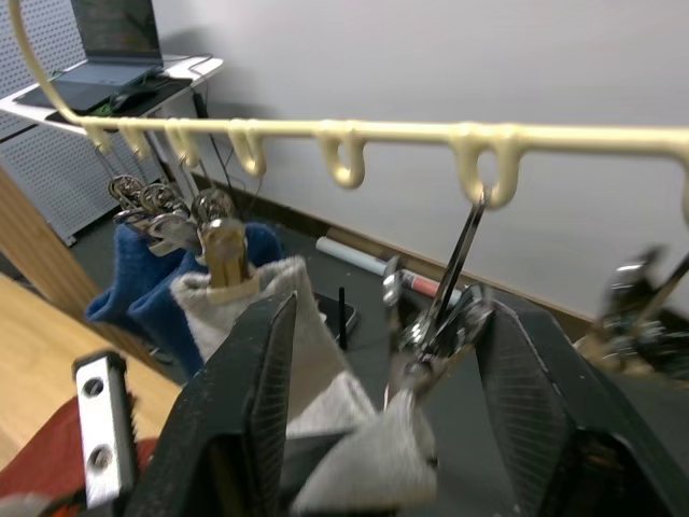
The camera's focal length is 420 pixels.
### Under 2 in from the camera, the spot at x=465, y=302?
No

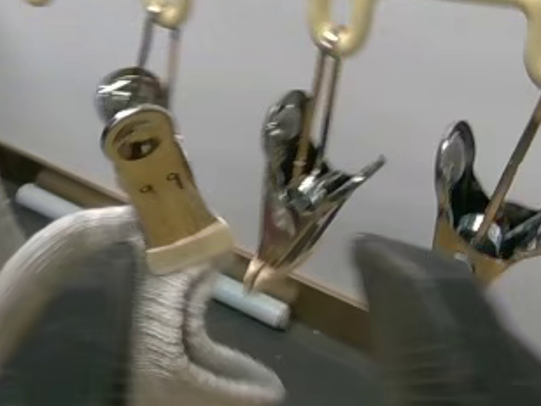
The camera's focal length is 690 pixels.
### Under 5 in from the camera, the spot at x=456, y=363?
Yes

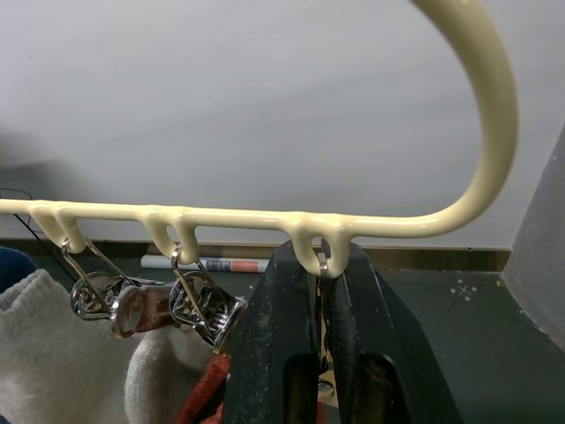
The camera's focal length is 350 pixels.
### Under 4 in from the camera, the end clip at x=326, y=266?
Yes

